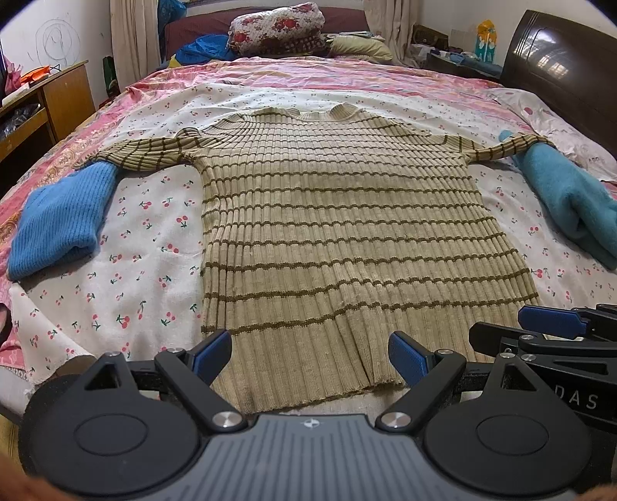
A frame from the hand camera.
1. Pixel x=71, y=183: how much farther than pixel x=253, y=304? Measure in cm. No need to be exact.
~5 centimeters
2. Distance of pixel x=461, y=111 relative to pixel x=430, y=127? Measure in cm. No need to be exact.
~27 centimeters
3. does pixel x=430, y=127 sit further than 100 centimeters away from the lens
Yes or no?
no
